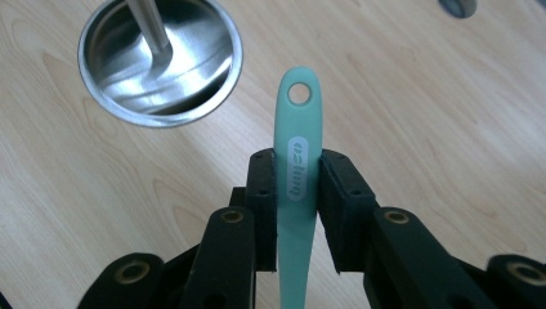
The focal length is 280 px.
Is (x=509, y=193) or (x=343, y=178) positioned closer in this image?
(x=343, y=178)

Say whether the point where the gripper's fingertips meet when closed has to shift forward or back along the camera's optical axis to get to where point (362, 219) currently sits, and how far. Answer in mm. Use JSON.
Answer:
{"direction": "back", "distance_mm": 38}

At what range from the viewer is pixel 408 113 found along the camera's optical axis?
0.926 feet

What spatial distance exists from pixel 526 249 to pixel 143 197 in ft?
1.175

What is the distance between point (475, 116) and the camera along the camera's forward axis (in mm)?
291

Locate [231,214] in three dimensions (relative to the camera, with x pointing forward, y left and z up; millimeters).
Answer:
(71, 10, -15)

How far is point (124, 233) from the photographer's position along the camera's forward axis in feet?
0.744

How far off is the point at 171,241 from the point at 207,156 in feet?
0.252

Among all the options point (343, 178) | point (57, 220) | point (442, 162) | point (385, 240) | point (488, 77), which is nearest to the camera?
point (385, 240)

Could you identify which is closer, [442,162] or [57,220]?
[57,220]

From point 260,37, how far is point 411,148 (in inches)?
7.30

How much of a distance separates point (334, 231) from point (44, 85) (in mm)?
282

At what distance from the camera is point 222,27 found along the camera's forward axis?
27.2 cm

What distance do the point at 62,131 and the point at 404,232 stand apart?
0.898 ft

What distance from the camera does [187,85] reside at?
0.258 m

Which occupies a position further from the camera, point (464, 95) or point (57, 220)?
point (464, 95)

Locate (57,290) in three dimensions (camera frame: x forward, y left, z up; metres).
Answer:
(0.212, 0.164, -0.104)

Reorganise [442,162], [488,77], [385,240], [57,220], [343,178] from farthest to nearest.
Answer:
[488,77] → [442,162] → [57,220] → [343,178] → [385,240]

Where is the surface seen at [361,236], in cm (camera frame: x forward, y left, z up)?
(7.6, -2.4, -2.2)

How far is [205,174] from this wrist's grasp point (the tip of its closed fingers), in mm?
149

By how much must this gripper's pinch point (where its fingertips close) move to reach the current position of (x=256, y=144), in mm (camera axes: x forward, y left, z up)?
(144, 23, 15)

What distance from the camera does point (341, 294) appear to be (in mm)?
237

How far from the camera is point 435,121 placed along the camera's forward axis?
0.284m

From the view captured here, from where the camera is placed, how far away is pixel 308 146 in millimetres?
96

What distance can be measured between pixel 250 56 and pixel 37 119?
0.635ft

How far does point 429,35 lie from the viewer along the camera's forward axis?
0.306 meters

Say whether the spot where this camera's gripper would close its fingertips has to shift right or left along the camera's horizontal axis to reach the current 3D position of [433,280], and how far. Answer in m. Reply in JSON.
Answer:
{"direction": "right", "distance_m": 0.020}
